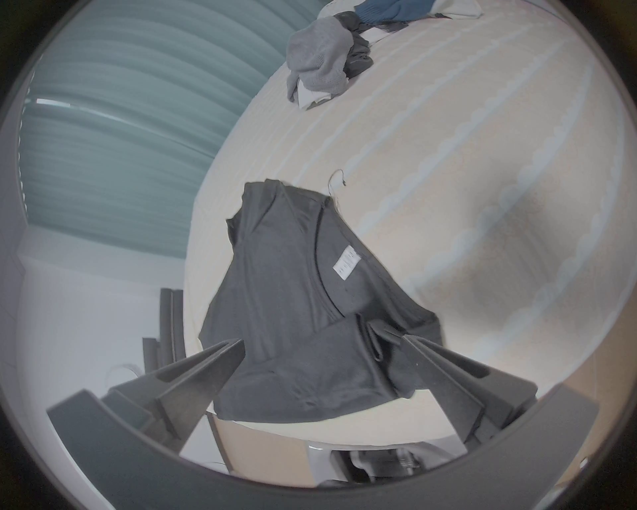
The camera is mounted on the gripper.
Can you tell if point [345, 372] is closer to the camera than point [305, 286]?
Yes
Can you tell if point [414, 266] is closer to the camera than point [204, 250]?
Yes
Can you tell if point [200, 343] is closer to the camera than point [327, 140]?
No
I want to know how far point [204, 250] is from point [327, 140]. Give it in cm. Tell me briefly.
Looks like 63.8 centimeters.
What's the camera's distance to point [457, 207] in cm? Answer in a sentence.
That's 12.1 centimeters.
